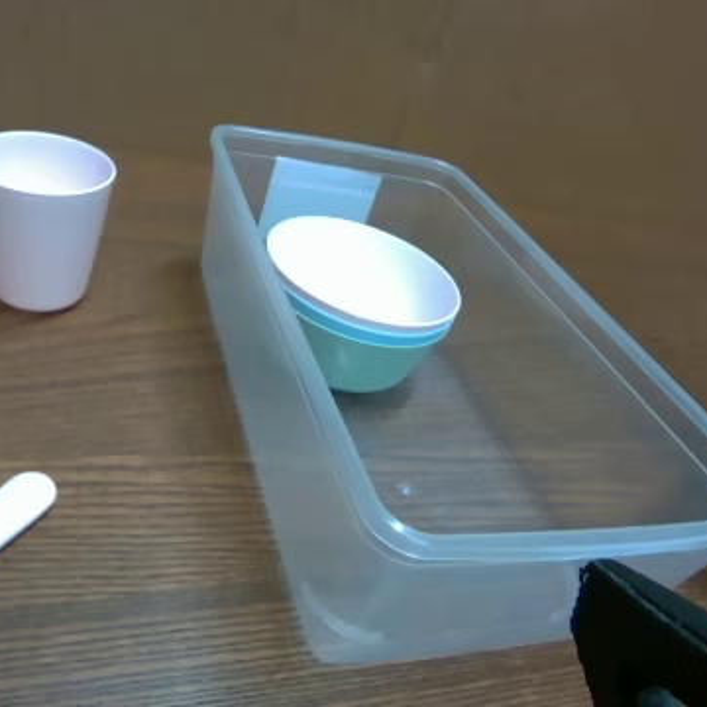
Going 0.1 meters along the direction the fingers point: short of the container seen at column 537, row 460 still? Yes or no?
yes
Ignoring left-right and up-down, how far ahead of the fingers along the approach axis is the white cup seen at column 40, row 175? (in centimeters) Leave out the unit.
30.8
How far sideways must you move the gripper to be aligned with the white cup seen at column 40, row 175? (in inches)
left by 5.2
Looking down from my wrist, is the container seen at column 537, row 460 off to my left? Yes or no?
no
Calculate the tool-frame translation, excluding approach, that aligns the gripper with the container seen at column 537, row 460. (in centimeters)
right by 15.4, down by 14.1
